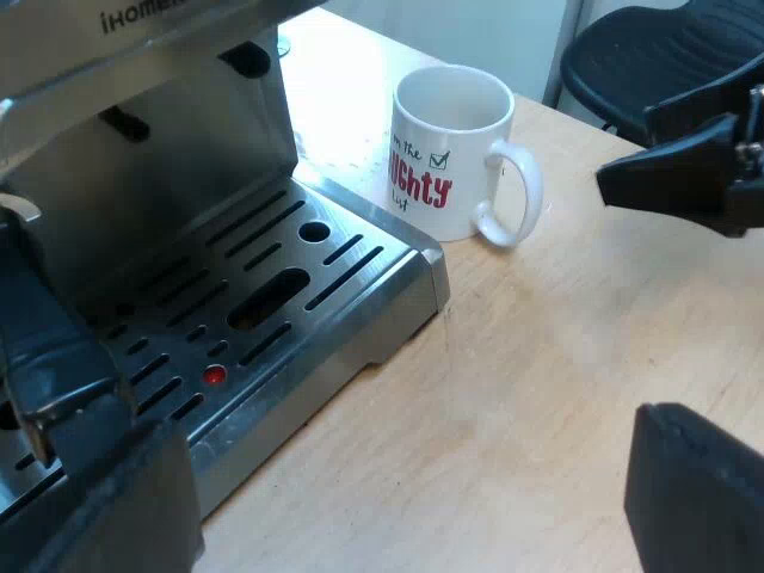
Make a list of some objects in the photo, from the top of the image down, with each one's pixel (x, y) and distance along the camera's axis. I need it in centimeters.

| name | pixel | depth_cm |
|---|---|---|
| black chair | [630, 61] | 109.3 |
| white mug | [451, 124] | 52.6 |
| silver espresso machine | [178, 302] | 38.7 |

